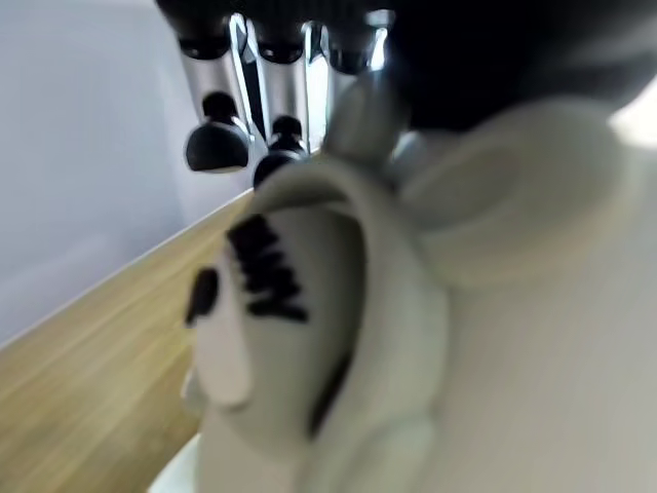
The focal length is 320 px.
Work out which of the point at (371, 60) and the point at (288, 410) is closer to the camera. the point at (288, 410)
For this image, is the camera closer to the point at (410, 150) or not, when compared with the point at (643, 85)? no
How far is the point at (412, 335) from me, looking through this camera? 55 mm
Judging from the image, how far is the point at (412, 335) from the point at (219, 451)? 48 mm
